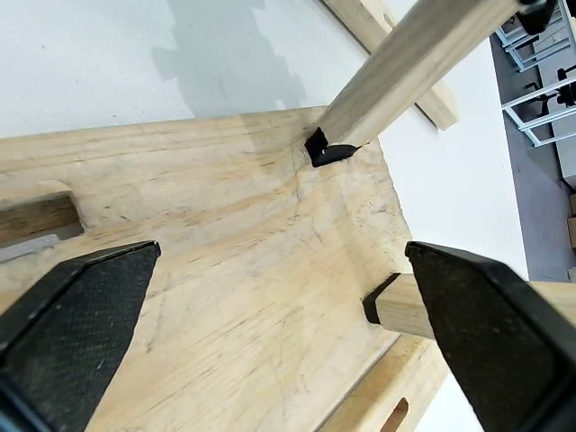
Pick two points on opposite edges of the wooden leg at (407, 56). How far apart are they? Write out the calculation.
Real size ≈ 3.0 cm
Edge pixels: (389, 35), (433, 84)
Size in the image = √((433 - 389)² + (84 - 35)²) = 66 px
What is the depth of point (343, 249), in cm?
15.9
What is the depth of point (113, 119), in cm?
11.6
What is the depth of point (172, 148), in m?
0.114
